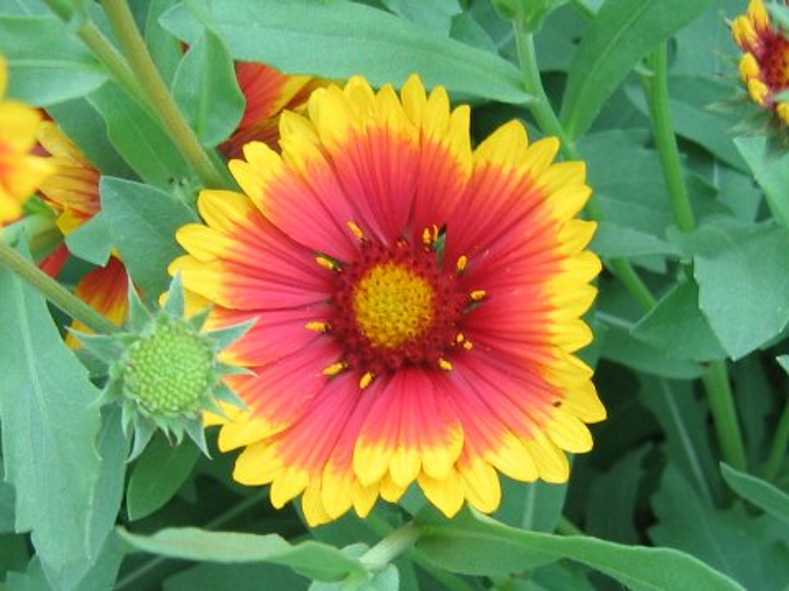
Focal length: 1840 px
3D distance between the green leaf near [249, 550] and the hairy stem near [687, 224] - 146 millimeters
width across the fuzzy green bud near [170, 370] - 15 millimeters
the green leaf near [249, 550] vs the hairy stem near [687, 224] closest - The green leaf
